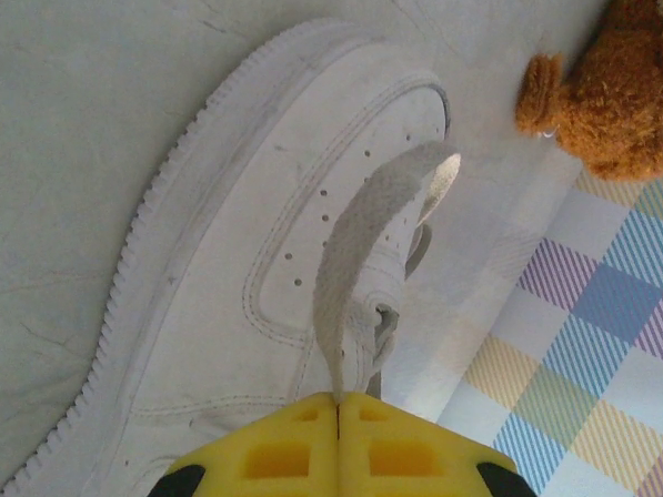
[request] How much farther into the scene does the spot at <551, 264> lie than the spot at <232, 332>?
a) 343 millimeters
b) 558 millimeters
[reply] b
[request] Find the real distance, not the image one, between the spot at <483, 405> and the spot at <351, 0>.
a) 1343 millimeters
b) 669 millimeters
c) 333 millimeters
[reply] b
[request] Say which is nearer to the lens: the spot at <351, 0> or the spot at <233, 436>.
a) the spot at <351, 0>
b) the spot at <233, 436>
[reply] b
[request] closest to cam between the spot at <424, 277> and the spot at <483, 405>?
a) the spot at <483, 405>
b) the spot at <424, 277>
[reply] b
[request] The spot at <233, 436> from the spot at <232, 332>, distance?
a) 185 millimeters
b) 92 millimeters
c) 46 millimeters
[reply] c
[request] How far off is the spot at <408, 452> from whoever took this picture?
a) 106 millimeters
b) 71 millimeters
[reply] b
